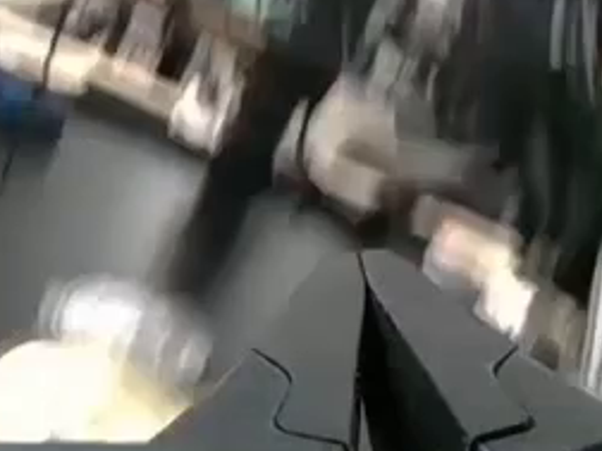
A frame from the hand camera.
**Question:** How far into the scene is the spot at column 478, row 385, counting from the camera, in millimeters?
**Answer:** 69 millimeters

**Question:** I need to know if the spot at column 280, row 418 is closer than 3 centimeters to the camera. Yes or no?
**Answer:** no

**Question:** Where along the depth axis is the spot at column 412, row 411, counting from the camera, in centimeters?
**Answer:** 7.8 centimeters

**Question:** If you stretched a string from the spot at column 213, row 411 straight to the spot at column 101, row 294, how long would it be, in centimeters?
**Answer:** 35.0 centimeters

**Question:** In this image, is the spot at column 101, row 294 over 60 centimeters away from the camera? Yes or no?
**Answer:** no

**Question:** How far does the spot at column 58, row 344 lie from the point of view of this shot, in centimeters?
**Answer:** 33.2 centimeters

